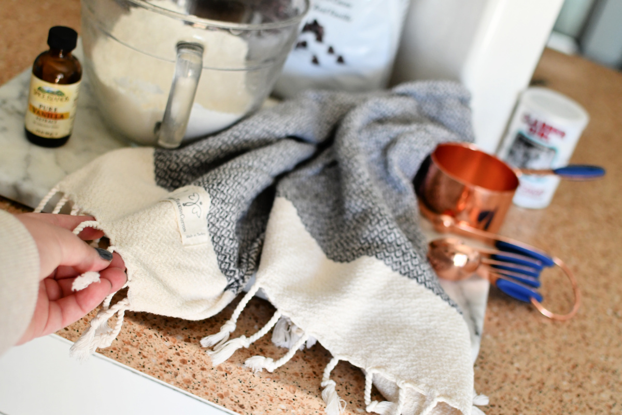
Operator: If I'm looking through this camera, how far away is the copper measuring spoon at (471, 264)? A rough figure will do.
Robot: Approximately 28 inches.
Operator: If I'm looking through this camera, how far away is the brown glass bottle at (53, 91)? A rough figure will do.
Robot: Approximately 26 inches.
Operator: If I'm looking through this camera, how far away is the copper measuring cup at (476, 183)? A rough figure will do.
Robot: Approximately 33 inches.
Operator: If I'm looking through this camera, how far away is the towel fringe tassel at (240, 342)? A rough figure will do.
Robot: Approximately 24 inches.
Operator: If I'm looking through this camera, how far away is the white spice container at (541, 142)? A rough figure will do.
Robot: Approximately 34 inches.
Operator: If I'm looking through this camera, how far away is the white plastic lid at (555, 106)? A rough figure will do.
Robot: Approximately 34 inches.
